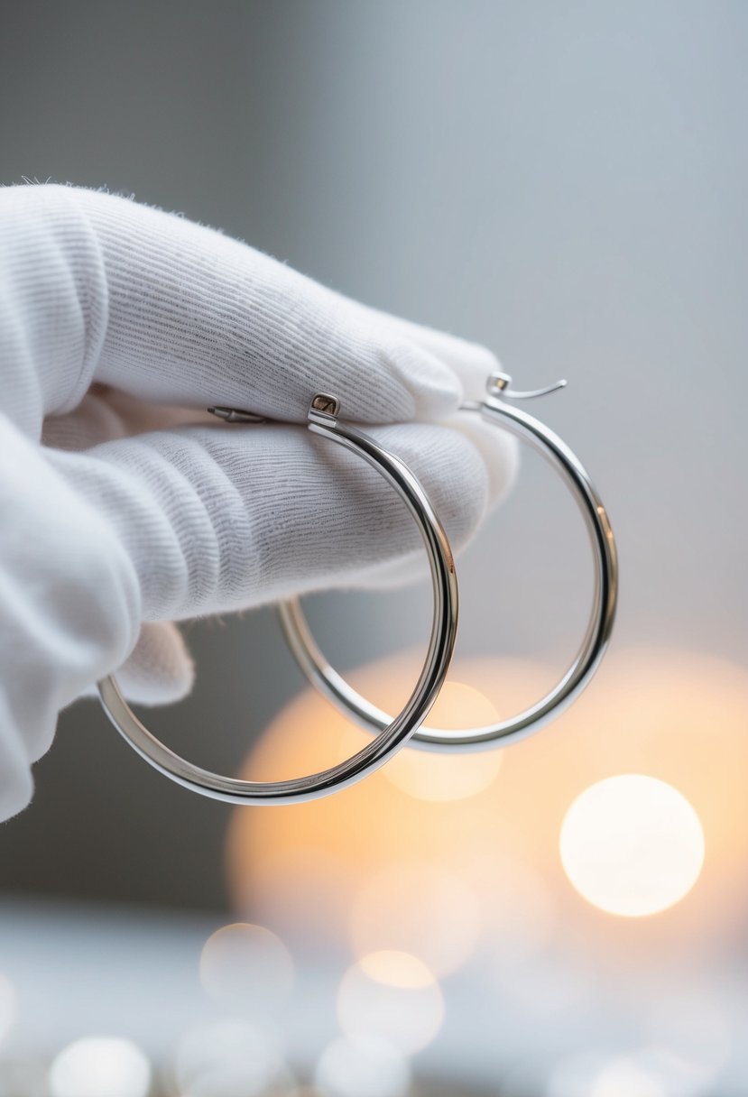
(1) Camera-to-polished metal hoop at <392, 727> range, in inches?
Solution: The estimated depth of the polished metal hoop at <392, 727> from the camera is 5.9 in.
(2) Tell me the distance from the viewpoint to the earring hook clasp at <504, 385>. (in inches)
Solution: Seen from the camera, the earring hook clasp at <504, 385> lies at a depth of 7.1 in.
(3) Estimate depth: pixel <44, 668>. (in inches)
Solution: Pixel <44, 668> lies at roughly 5.4 in from the camera.
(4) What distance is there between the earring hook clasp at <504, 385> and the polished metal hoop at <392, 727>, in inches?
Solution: The distance from the earring hook clasp at <504, 385> to the polished metal hoop at <392, 727> is 2.1 in.
